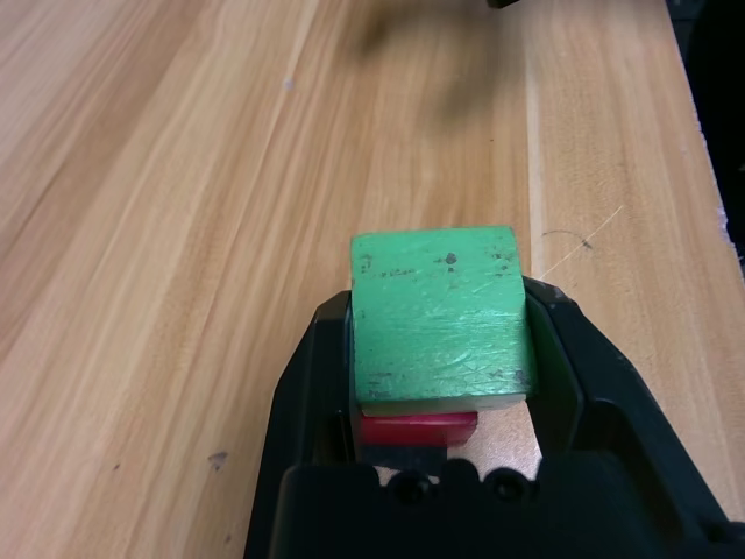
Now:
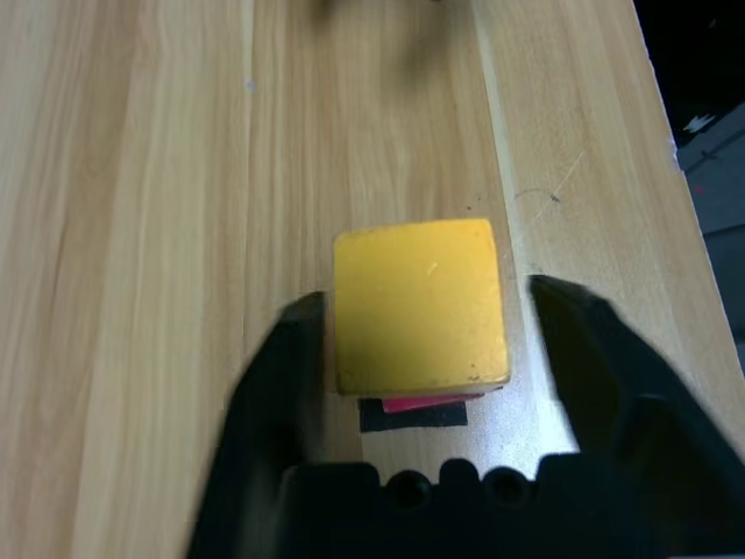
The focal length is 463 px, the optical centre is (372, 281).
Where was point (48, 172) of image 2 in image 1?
[61, 122]
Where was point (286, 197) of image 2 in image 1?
[296, 189]
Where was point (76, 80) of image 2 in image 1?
[121, 50]
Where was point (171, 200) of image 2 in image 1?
[175, 170]
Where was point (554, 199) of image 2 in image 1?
[586, 245]
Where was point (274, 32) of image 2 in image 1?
[325, 45]
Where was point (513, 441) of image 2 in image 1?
hidden
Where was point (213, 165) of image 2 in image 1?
[229, 146]
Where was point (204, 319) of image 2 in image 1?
[169, 292]
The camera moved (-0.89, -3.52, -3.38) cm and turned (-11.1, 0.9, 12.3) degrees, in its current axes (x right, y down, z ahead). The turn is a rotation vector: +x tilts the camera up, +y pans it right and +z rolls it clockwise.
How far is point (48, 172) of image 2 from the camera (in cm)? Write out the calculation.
Match in image 1: (61, 122)
Lens distortion: small
Corrected for the turn = (61, 122) rotated by (11.1, -0.9, -12.3) degrees = (-13, 92)
Parallax in y = 92 − 172 = -80 px
Pixels from centre = 92 − 281 = -189 px
Depth = (focal length × move down − pixels from centre × move ahead) ÷ parallax = (463 × (-3.52) − (-189) × (-3.38)) ÷ (-80) = (-1629.76 − 638.82) ÷ (-80) = -2268.58 ÷ (-80) = 28.4 cm
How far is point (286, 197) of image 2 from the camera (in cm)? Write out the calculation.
Match in image 1: (296, 189)
Lens distortion: small
Corrected for the turn = (296, 189) rotated by (11.1, -0.9, -12.3) degrees = (255, 112)
Parallax in y = 112 − 197 = -85 px
Pixels from centre = 112 − 281 = -169 px
Depth = (focal length × move down − pixels from centre × move ahead) ÷ parallax = (463 × (-3.52) − (-169) × (-3.38)) ÷ (-85) = (-1629.76 − 571.22) ÷ (-85) = -2200.98 ÷ (-85) = 25.9 cm
